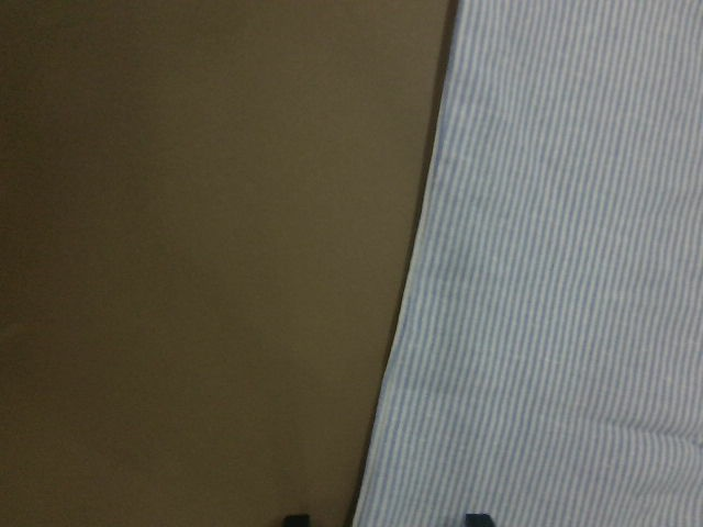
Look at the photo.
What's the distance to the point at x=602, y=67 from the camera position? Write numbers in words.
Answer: Sixteen centimetres.
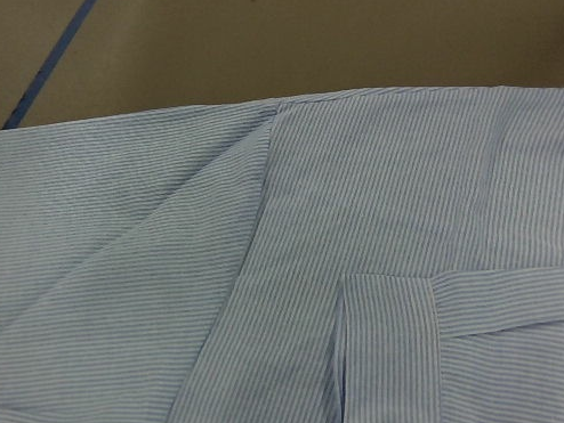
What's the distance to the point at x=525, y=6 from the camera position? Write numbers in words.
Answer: Thirty-four centimetres.
